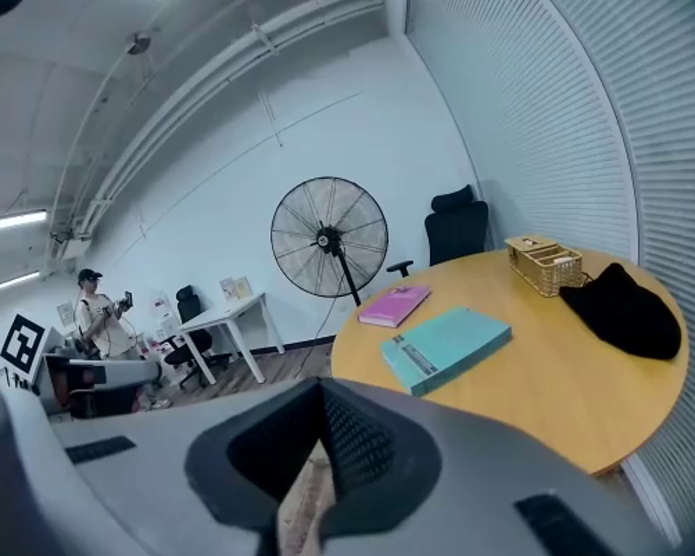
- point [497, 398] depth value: 0.3 metres
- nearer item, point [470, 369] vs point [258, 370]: Point [470, 369]
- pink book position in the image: [396, 305]
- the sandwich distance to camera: No sandwich in view
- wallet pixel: Not in this picture
